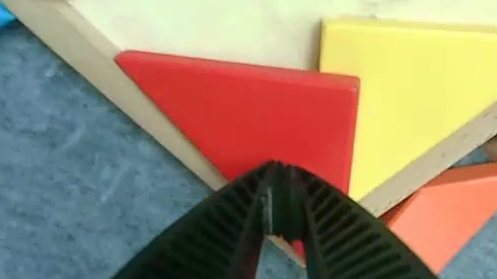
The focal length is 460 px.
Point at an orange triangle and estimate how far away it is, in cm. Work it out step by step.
Location: (451, 207)
Edges: (438, 176), (485, 223)
Size in the image = √((485 - 438)² + (223 - 176)²) = 66 px
Actual size ≈ 2.2 cm
Distance = focal length × actual size / size in the image = 460 × 2.2 / 66 = 15.3 cm
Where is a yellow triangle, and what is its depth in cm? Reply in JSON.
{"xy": [422, 74], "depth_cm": 12.5}
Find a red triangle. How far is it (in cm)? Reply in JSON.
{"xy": [244, 115], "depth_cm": 12.3}
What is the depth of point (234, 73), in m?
0.120
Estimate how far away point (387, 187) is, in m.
0.139
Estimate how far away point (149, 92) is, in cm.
12.7
